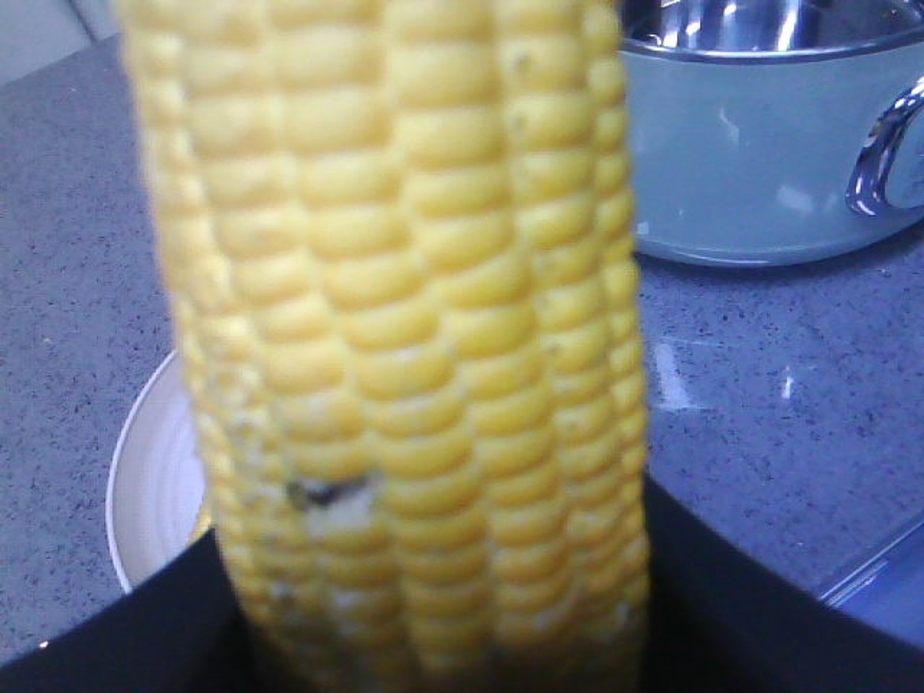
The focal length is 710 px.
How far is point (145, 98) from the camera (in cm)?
6.5
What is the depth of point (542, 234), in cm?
6.7
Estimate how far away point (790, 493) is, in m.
0.289
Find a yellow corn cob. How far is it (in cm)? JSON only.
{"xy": [390, 186], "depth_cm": 6.3}
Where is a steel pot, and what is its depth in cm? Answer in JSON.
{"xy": [777, 130], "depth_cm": 27.1}
